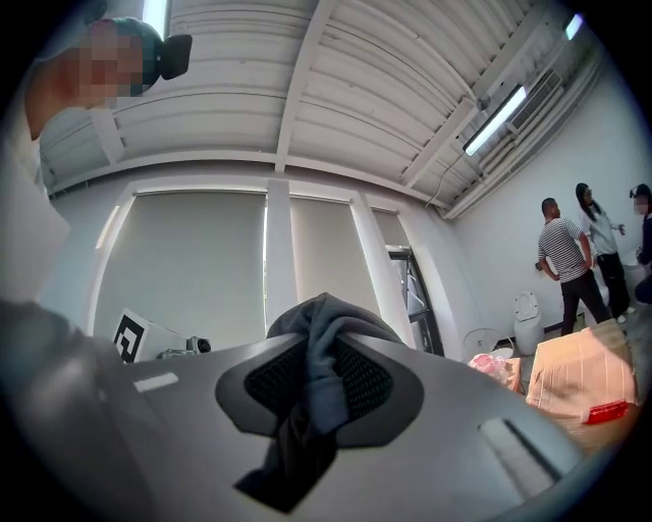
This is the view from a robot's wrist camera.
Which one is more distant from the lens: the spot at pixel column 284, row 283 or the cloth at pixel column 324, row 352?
The spot at pixel column 284, row 283
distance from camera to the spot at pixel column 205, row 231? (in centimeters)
114.1 cm
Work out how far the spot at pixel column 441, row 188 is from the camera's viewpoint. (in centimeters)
224.5 cm
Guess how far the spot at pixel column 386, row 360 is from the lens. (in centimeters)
6.5 cm
